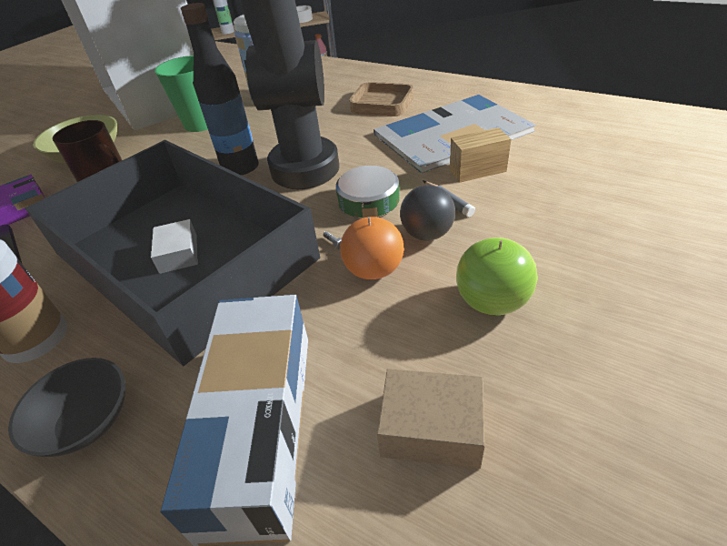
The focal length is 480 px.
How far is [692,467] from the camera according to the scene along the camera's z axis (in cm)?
36.8

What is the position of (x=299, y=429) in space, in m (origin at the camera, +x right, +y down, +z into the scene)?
(-0.056, 0.136, 0.414)

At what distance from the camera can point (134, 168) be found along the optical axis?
2.183 feet

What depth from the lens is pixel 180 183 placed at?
72.9cm

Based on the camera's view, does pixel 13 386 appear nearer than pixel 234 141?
Yes

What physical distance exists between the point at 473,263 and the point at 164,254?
1.179 feet

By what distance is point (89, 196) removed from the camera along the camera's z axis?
633 millimetres

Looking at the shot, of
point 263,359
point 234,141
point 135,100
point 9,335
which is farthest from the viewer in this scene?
point 135,100

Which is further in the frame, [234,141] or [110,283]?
[234,141]

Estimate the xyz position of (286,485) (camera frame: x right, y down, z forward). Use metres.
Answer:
(-0.057, 0.157, 0.353)

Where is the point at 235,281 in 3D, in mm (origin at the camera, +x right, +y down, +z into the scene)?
(-131, 9, 489)

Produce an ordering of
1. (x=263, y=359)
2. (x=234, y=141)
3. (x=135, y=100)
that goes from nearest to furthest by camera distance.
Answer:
(x=263, y=359), (x=234, y=141), (x=135, y=100)

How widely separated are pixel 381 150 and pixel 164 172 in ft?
1.082

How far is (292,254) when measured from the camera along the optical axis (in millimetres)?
540

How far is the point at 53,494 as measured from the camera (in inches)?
15.59

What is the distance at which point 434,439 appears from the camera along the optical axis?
36.1cm

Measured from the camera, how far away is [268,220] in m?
0.607

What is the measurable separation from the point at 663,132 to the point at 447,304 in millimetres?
493

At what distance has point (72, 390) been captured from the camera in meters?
0.458

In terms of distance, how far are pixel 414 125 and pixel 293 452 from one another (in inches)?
22.82

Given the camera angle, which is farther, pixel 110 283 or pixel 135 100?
pixel 135 100

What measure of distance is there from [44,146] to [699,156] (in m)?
1.028

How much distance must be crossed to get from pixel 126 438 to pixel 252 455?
16.7 centimetres
